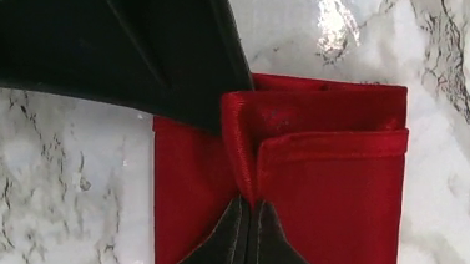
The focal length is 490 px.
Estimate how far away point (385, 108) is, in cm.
17.8
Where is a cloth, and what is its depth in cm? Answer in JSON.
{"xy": [309, 146], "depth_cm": 15.7}
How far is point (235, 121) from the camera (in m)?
0.140
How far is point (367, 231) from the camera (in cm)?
17.8
